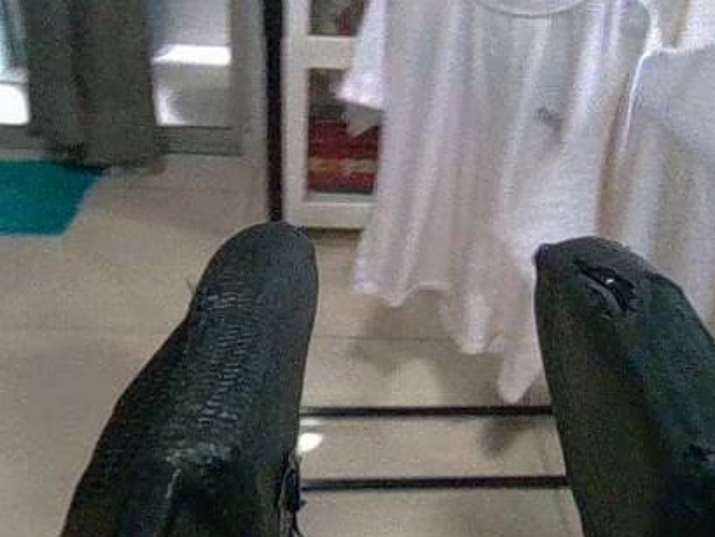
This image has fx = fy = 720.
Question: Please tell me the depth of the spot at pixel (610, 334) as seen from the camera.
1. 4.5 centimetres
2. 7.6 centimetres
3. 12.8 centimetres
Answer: 2

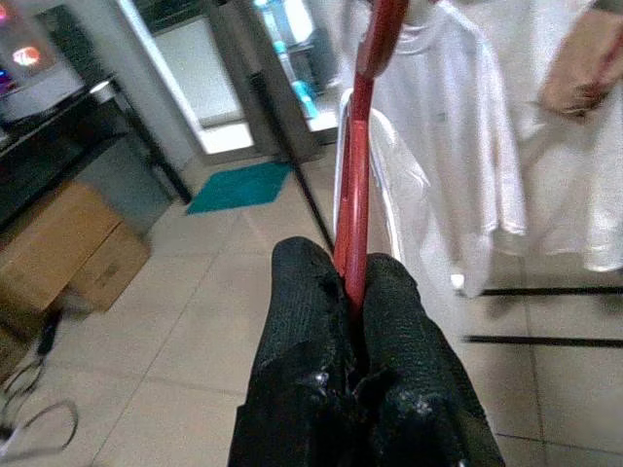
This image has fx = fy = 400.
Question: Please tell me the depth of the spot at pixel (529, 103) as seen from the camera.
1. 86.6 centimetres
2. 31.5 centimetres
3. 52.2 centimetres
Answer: 3

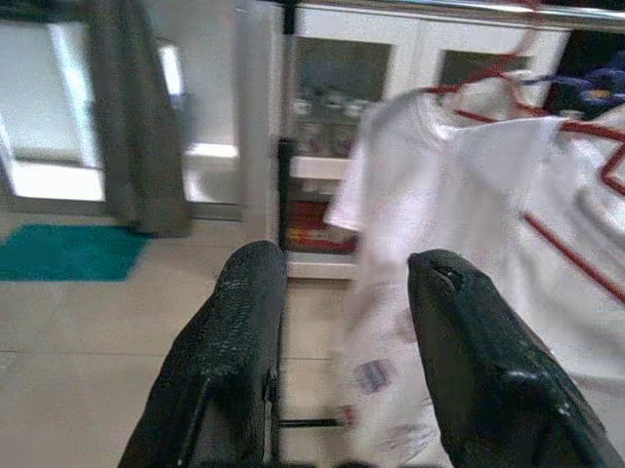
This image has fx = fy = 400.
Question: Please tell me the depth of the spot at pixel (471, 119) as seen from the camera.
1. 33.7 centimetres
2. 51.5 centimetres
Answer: 2

